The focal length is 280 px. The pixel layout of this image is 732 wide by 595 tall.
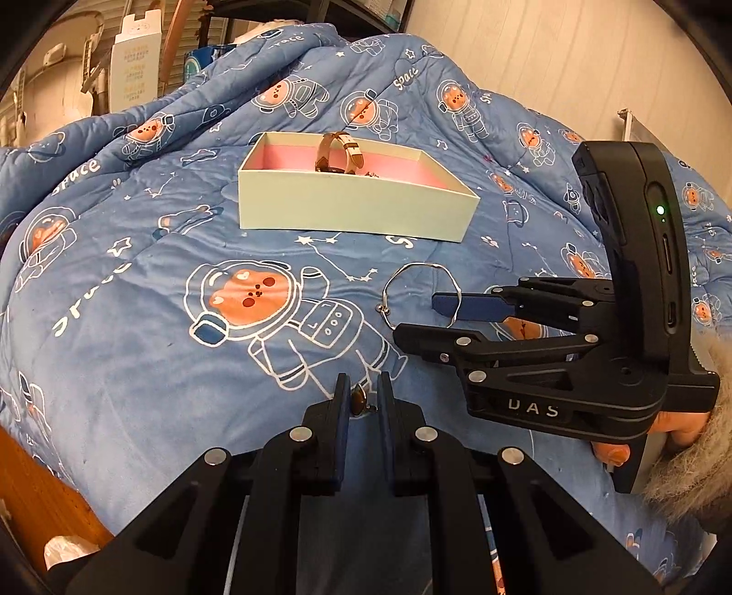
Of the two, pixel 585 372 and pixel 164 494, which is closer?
pixel 164 494

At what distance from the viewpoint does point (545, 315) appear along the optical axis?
0.468 ft

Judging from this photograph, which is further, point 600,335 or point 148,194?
point 148,194

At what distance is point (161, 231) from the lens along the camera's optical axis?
0.172 metres

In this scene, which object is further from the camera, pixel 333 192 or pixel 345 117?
pixel 345 117

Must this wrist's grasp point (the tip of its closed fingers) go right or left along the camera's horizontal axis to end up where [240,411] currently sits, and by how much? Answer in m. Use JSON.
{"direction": "left", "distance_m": 0.052}

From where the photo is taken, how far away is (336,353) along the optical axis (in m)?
0.139

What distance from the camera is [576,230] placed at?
36.1 cm

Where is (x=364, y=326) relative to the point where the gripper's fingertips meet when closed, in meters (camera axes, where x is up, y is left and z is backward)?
(0.025, 0.000, -0.026)

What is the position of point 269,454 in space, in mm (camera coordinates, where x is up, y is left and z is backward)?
(-41, 27, -67)

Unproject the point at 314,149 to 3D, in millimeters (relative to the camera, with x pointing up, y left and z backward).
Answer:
(188, 60, -291)

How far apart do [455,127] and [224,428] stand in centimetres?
56.8

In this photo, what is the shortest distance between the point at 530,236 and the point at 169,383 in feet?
1.314

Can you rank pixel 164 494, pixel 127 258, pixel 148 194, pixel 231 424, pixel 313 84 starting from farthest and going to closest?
pixel 313 84
pixel 148 194
pixel 127 258
pixel 231 424
pixel 164 494

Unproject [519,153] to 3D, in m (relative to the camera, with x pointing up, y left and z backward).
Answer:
(0.317, -0.315, -0.447)

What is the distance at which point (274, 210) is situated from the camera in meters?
0.193

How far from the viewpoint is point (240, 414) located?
0.103 meters

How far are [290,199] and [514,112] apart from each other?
569mm

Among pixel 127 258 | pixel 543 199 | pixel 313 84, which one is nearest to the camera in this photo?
pixel 127 258

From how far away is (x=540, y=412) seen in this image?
0.078m

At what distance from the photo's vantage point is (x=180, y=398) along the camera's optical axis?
0.098 meters

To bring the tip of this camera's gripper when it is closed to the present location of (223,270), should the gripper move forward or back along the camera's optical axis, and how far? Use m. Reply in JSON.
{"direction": "forward", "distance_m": 0.028}

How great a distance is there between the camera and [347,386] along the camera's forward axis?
0.361 ft

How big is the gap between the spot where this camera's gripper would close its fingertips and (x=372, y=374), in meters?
0.007

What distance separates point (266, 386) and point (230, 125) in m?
0.388

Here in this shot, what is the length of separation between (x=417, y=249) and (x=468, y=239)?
0.076 metres

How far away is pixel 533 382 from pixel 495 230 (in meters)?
0.267
